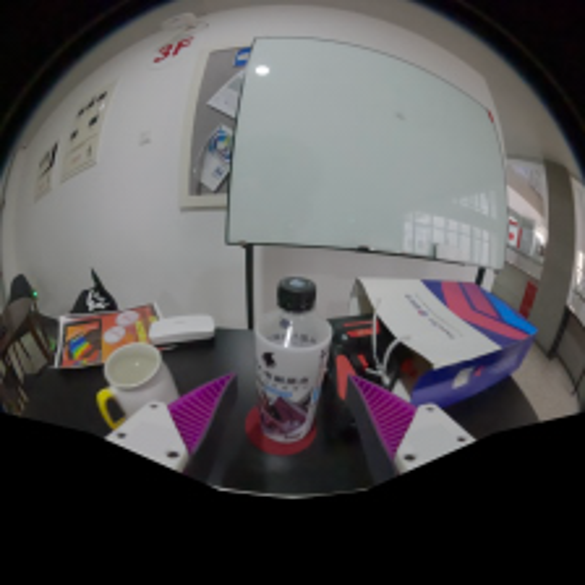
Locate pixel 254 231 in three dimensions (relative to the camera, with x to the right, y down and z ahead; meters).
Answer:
(-0.112, -0.178, 0.650)

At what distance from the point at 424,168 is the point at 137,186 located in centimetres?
136.2

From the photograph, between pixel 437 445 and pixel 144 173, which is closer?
pixel 437 445

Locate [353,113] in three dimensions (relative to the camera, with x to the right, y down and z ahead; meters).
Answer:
(0.195, -0.569, 0.540)

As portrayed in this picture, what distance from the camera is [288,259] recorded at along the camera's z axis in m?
1.13

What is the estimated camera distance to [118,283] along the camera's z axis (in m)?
1.15

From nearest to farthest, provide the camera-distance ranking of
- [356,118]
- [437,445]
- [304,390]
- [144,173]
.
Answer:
[437,445]
[304,390]
[356,118]
[144,173]

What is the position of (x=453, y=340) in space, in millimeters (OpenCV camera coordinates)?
(240, 74, 274)

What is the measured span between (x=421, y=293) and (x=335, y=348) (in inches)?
9.85

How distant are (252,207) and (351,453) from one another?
63.1cm

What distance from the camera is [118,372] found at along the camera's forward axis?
0.20m

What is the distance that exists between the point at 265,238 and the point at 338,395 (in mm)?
513

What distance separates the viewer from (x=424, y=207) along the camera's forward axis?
2.084 feet

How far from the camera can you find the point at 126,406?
178 millimetres

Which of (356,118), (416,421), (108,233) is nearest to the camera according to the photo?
(416,421)

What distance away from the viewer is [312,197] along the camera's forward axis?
0.62 m

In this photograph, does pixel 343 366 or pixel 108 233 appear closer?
pixel 343 366

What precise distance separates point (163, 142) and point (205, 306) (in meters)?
0.97

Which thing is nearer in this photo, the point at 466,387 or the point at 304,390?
the point at 304,390

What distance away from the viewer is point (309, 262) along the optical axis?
1139mm

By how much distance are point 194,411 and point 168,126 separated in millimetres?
1326

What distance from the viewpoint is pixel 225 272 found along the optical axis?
116.0 cm

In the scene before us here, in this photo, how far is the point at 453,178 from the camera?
1.970ft
